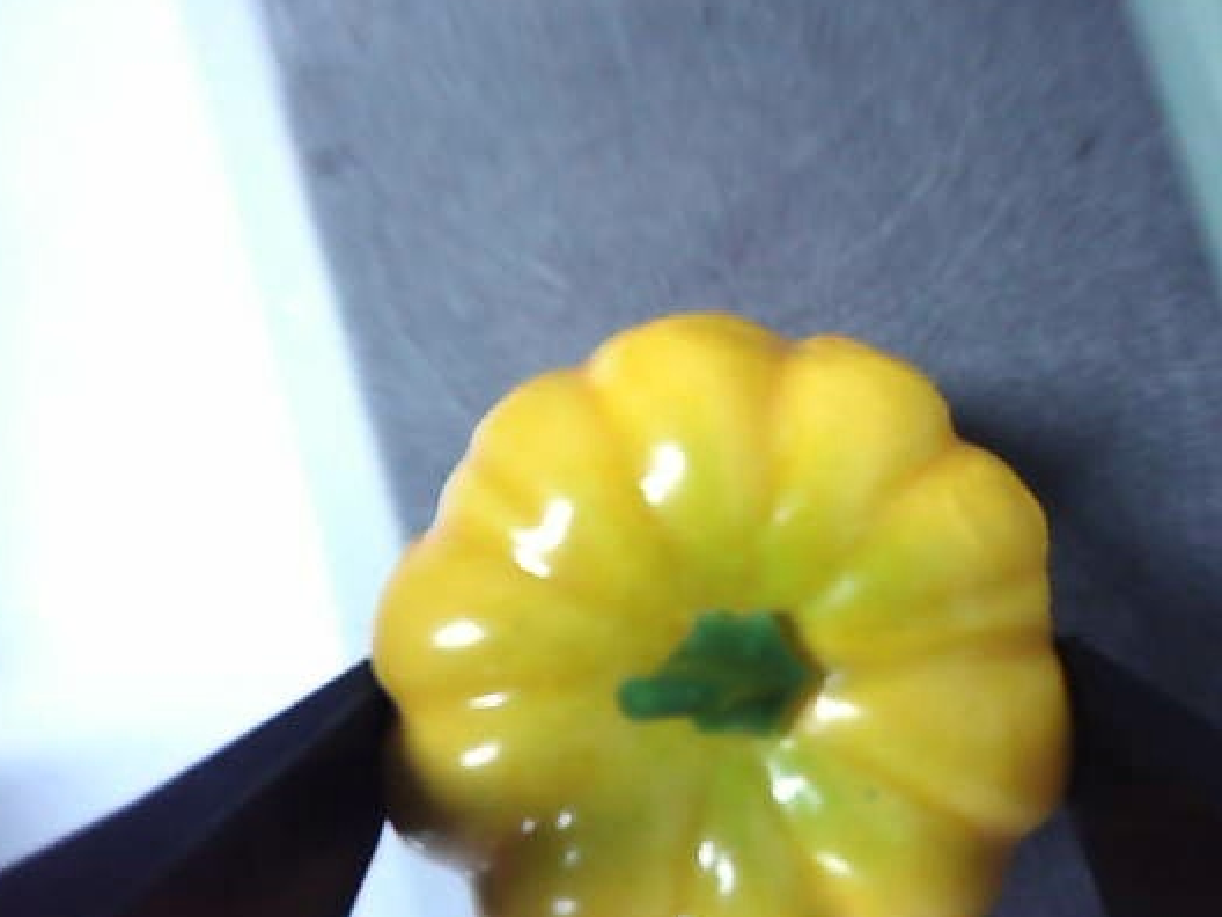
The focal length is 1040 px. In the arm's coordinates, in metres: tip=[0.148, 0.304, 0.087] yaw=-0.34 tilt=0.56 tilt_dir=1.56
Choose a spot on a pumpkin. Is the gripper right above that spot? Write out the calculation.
Pumpkin: at (730, 642)
Spot straight below the gripper: (732, 680)
Offset right in the picture ~ 0.004 m
Offset up in the picture ~ 0.006 m
Picture right, in the arm's axes = (cos(yaw), sin(yaw)) = (cos(-0.34), sin(-0.34)) = (0.943, -0.333)
Picture up, in the arm's axes = (-sin(yaw), cos(yaw)) = (0.333, 0.943)
Move = offset right * picture right + offset up * picture up = 0.004 * (0.943, -0.333) + 0.006 * (0.333, 0.943) = (0.006, 0.004) m
New position = tip + move = (0.148, 0.304) + (0.006, 0.004) = (0.154, 0.308) m
Distance to move = sqrt(0.006**2 + 0.004**2) = 0.007 m
Lined up (within 0.02 m)? 0.007 < 0.02, so yes
